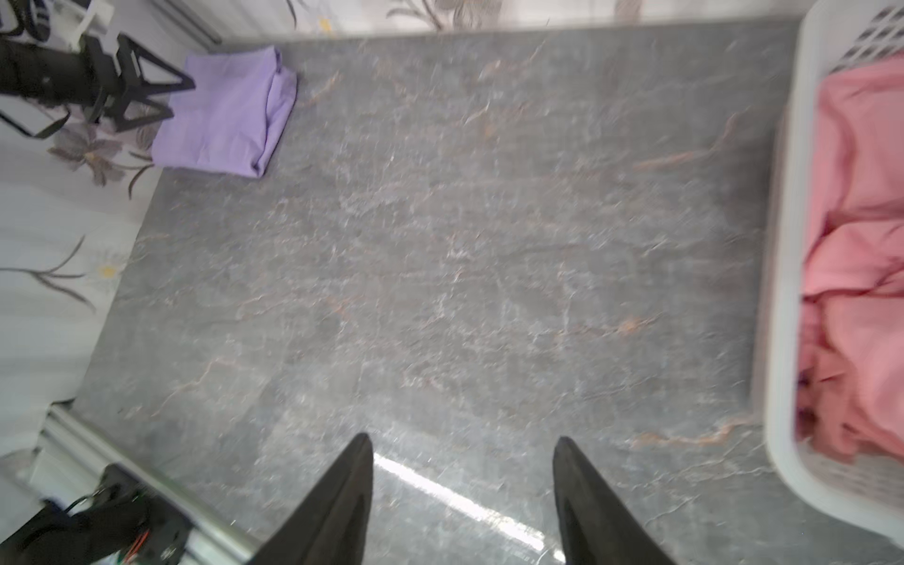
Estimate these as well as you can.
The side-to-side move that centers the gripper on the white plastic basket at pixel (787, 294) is 21.2 centimeters to the right.
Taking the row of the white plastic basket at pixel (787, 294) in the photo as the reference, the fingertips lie below it.
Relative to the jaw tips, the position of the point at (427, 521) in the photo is lower.
